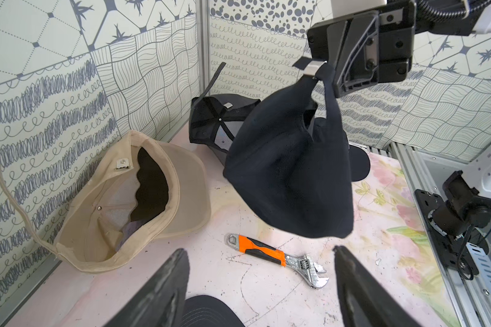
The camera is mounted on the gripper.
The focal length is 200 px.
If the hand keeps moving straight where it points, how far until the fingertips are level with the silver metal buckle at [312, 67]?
5.1 in
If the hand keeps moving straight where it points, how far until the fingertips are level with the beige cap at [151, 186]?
11.4 in
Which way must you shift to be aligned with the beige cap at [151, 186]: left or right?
left
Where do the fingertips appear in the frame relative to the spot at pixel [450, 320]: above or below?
above
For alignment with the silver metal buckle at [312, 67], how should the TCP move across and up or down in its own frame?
1.8 in to the right / 2.5 in up
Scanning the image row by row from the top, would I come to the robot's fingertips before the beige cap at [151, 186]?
no
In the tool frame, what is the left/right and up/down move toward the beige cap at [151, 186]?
9.3 in to the left / 7.4 in down
